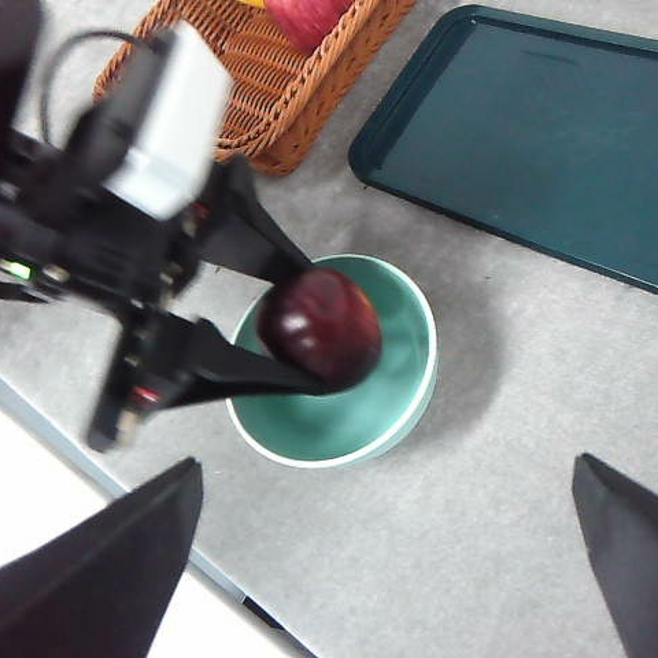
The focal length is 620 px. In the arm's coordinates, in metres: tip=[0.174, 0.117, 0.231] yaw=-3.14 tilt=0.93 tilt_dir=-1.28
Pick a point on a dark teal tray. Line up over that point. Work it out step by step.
Dark teal tray: at (596, 137)
Spot straight below the gripper: (540, 589)
Error right in the image ≈ 0.064 m
Error up in the image ≈ 0.258 m
Image right, in the arm's axes = (cos(yaw), sin(yaw)) = (cos(-3.14), sin(-3.14)) = (-1.000, -0.002)
Image up, in the arm's axes = (-sin(yaw), cos(yaw)) = (0.002, -1.000)
Move = error right × image right + error up × image up = 0.064 × (-1.000, -0.002) + 0.258 × (0.002, -1.000) = (-0.063, -0.258) m
Goal = tip + move = (0.174, 0.117) + (-0.063, -0.258) = (0.111, -0.141) m
Distance to move = √((-0.063)² + (-0.258)²) = 0.266 m
Lined up already (within 0.02 m)? 0.266 ≥ 0.02, so no
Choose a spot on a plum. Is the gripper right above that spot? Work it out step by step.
Plum: at (325, 325)
Spot straight below the gripper: (540, 589)
Error right in the image ≈ -0.074 m
Error up in the image ≈ 0.106 m
Image right, in the arm's axes = (cos(yaw), sin(yaw)) = (cos(-3.14), sin(-3.14)) = (-1.000, -0.002)
Image up, in the arm's axes = (-sin(yaw), cos(yaw)) = (0.002, -1.000)
Move = error right × image right + error up × image up = -0.074 × (-1.000, -0.002) + 0.106 × (0.002, -1.000) = (0.074, -0.106) m
Goal = tip + move = (0.174, 0.117) + (0.074, -0.106) = (0.248, 0.011) m
Distance to move = √(0.074² + (-0.106)²) = 0.129 m
Lined up (within 0.02 m)? 0.129 ≥ 0.02, so no
